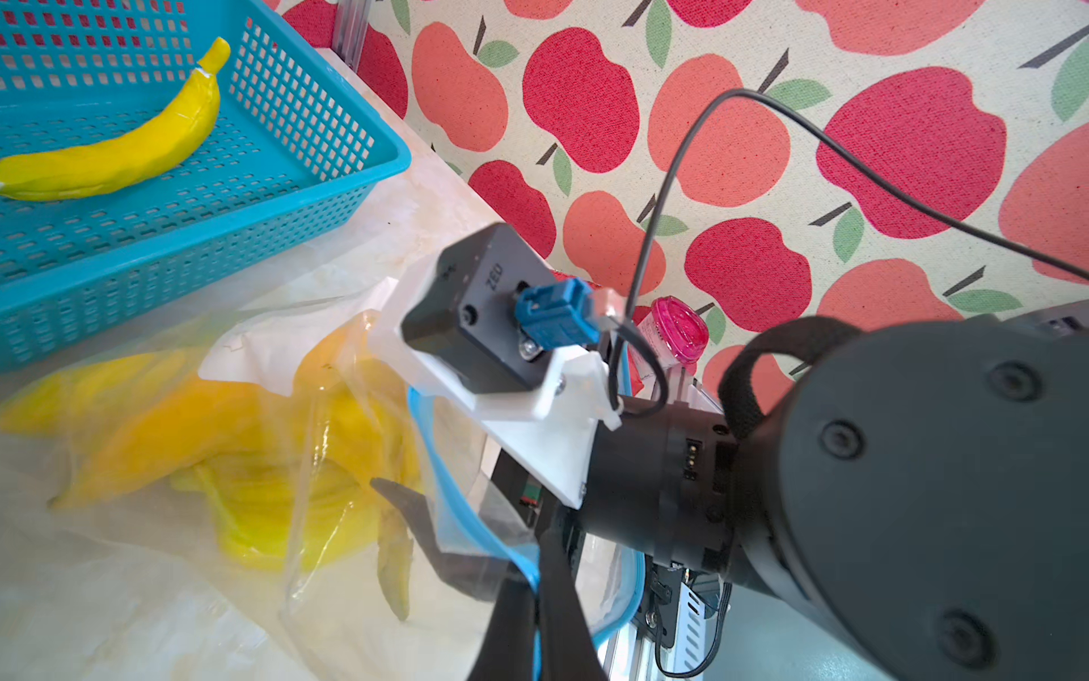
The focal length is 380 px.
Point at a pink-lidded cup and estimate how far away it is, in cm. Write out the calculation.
Pixel: (675, 330)
Edges: (655, 300), (694, 362)
Apparent size = sqrt((694 - 655)^2 + (362 - 300)^2) = 73 px
Actual size ≈ 9.5 cm
Depth = focal length * actual size / apparent size = 380 * 9.5 / 73 = 49.5 cm
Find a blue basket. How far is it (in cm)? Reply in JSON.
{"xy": [292, 159], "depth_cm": 42.3}
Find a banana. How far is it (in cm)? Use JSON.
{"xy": [108, 166], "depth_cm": 28.9}
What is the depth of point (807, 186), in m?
0.488
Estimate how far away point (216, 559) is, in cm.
23.7
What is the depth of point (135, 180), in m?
0.311
